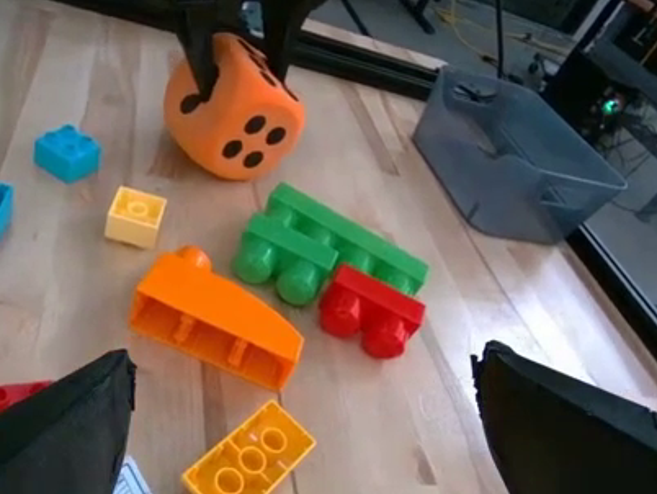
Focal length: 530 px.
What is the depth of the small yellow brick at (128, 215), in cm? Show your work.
Physical span ≈ 3.3 cm
Opposite edges: (110, 210), (159, 224)
Span in pixels = √((159 − 110)² + (224 − 210)²) = 51 px
Depth = focal length × physical span / span in pixels = 530 × 3.3 / 51 = 34.3 cm
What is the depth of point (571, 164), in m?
0.55
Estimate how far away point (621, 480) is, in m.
0.07
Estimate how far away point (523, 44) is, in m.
4.77
